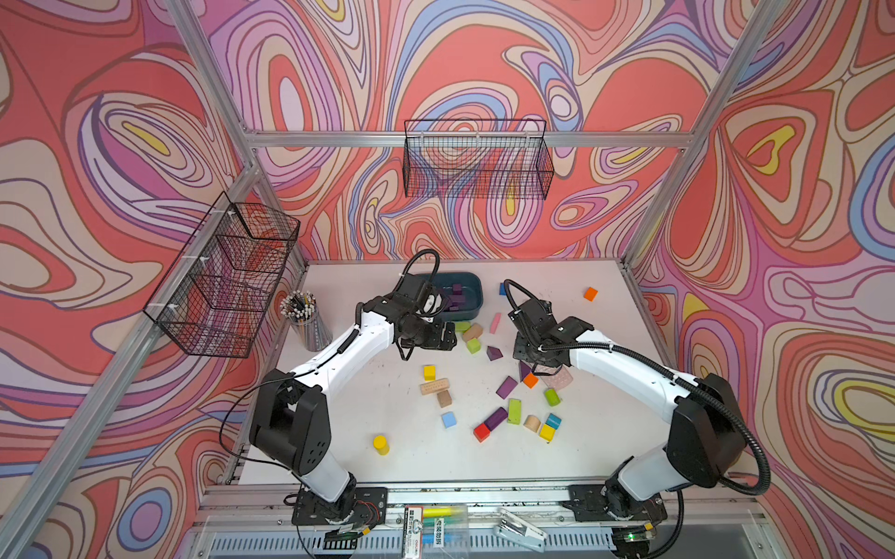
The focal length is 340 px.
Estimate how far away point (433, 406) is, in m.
0.90
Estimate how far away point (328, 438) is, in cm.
48.4
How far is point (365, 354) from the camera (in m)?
0.54
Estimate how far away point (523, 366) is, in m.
0.94
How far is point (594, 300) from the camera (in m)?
1.12
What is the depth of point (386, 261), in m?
1.27
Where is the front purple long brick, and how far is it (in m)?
(500, 414), 0.861 m
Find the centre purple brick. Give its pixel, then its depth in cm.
(509, 385), 92.6 cm
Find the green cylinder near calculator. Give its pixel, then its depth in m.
(551, 395), 0.892 m
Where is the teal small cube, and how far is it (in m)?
(554, 421), 0.845 m
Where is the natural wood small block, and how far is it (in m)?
(444, 398), 0.884 m
